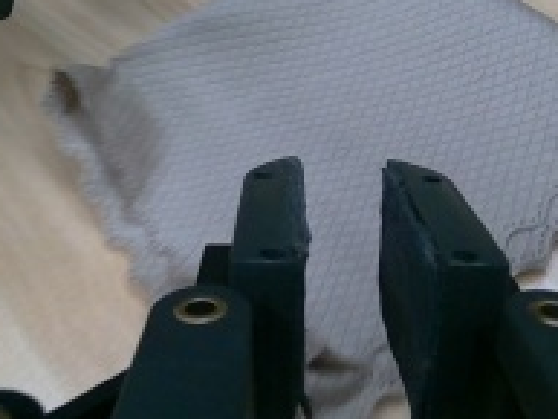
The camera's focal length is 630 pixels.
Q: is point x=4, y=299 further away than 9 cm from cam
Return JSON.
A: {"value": true}
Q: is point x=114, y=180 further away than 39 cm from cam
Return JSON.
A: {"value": false}
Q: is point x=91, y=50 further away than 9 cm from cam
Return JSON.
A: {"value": true}
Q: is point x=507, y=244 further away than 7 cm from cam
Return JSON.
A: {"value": true}
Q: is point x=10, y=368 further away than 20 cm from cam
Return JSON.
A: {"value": false}
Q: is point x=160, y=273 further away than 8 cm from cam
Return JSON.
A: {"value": true}
